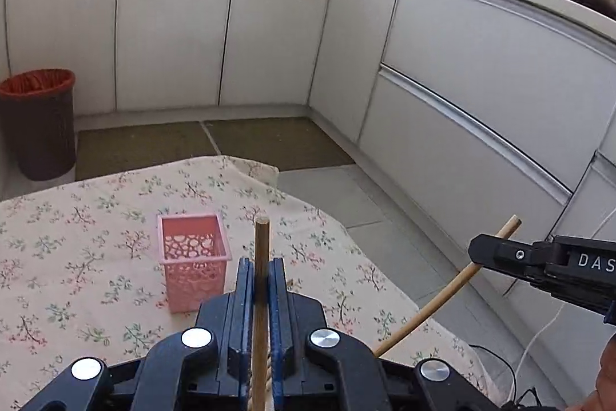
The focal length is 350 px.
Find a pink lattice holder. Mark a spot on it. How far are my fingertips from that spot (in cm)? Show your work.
Where the fingertips would meet: pixel (262, 275), depth ≈ 13.1 cm
Pink lattice holder: pixel (191, 267), depth ≈ 36.0 cm
Forward = object depth − fingertip depth = 36.0 − 13.1 = 22.9 cm
Right of the fingertips ≈ -7.5 cm
Down from the fingertips ≈ 5.4 cm
Straight-line distance = √(forward² + right² + down²) = √(22.9² + (-7.5)² + 5.4²) = 24.7 cm
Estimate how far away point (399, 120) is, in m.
1.019
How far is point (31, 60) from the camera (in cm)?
96.1
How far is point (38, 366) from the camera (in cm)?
29.8
